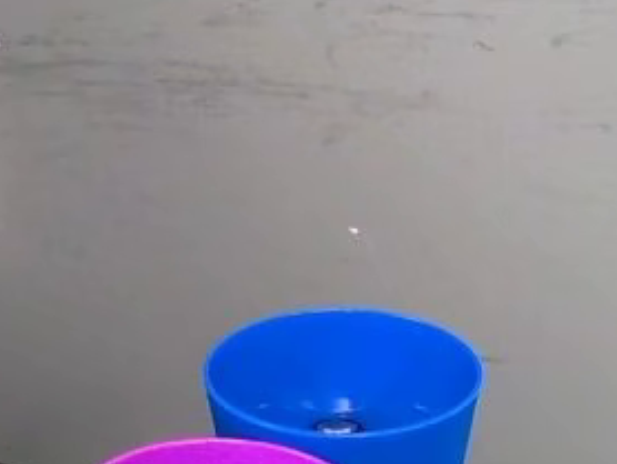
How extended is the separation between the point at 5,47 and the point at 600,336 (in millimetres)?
515

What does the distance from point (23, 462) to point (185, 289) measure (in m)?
0.35

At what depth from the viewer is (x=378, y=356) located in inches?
9.27

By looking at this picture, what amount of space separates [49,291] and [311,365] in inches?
24.70

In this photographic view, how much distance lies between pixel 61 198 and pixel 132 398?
0.673ft

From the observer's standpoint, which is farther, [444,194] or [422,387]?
[444,194]

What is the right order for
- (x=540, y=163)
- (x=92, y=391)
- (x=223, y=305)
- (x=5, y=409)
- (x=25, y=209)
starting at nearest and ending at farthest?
(x=540, y=163)
(x=223, y=305)
(x=25, y=209)
(x=92, y=391)
(x=5, y=409)

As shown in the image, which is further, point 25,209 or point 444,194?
point 25,209

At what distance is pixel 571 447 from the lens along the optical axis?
0.66 m

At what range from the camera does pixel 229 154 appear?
67.8 centimetres

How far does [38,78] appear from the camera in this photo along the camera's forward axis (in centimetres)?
72.2

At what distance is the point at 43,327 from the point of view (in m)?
0.83

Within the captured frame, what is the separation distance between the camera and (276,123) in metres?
0.65

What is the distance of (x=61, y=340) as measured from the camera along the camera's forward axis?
2.723 feet

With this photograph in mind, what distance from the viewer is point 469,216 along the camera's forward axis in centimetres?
62.4

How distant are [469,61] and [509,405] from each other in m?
0.25

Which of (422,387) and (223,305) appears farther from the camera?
(223,305)

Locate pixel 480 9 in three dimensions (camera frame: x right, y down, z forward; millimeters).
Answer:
(103, -137, 573)

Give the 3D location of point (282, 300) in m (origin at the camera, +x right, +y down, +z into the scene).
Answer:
(-0.022, 0.056, 0.709)

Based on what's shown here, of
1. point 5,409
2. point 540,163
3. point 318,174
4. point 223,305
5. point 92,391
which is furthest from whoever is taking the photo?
point 5,409

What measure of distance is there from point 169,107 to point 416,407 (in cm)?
49.6

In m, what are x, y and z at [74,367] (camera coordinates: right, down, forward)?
(-0.230, 0.134, 0.835)

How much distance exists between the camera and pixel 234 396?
0.715 feet
